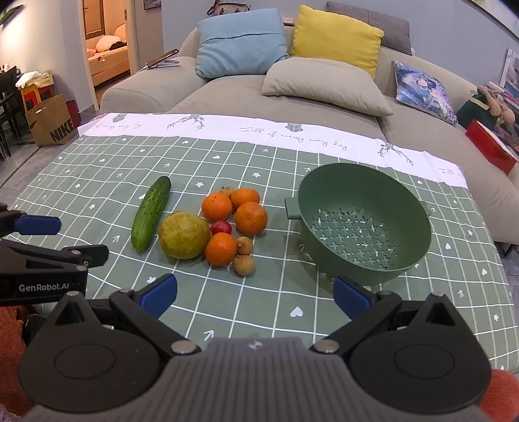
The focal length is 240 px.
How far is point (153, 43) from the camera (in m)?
2.050
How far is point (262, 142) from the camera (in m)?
0.544
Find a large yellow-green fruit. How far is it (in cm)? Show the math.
Location: (184, 233)
Endpoints: (158, 227), (206, 243)
Apparent size = √((206 − 158)² + (243 − 227)²) = 51 px
Real size ≈ 6.5 cm
Distance = focal length × real size / apparent size = 240 × 6.5 / 51 = 30.6 cm
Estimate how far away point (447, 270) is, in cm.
31.0
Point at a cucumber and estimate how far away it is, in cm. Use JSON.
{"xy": [148, 214], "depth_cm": 33.3}
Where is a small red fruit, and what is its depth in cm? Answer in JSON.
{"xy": [220, 226], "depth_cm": 33.6}
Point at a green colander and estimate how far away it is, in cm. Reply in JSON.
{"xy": [365, 229], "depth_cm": 37.0}
